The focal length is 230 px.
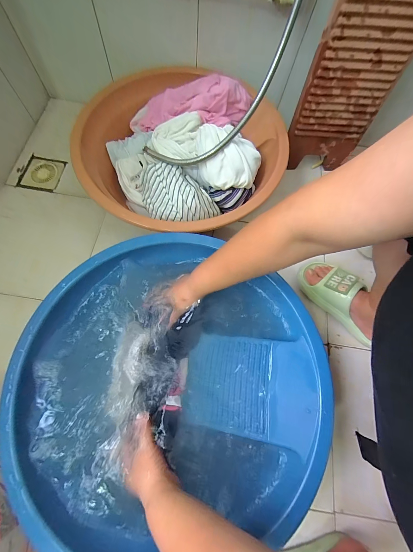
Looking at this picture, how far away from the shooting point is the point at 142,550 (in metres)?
0.301

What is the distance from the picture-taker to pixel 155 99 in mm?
606

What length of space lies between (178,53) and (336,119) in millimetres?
482

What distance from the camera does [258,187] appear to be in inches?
21.99

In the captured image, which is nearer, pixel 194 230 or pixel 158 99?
pixel 194 230

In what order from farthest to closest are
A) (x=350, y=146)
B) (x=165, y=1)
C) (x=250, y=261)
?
1. (x=350, y=146)
2. (x=165, y=1)
3. (x=250, y=261)

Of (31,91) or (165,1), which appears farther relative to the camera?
(31,91)

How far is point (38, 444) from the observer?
1.096ft

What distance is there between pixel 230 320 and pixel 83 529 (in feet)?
1.158

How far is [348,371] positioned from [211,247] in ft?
1.385

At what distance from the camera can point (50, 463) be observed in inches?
12.94

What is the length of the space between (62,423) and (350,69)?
86.3 centimetres

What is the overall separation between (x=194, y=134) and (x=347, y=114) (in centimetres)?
38.5

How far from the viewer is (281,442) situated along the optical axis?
0.352 m

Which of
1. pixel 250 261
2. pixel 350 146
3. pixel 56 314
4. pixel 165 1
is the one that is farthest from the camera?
pixel 350 146

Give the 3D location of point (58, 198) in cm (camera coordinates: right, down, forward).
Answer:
(-41.7, -21.7, 64.4)

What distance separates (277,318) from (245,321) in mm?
59

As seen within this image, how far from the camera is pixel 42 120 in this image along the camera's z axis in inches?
29.56

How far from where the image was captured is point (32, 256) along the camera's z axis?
22.84 inches

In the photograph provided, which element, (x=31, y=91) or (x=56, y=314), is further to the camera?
(x=31, y=91)

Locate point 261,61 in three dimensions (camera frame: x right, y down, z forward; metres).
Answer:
(0.169, -0.663, 0.711)

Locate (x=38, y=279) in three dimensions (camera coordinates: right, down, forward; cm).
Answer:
(-41.3, 1.0, 56.2)

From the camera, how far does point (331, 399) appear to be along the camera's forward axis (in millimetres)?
356
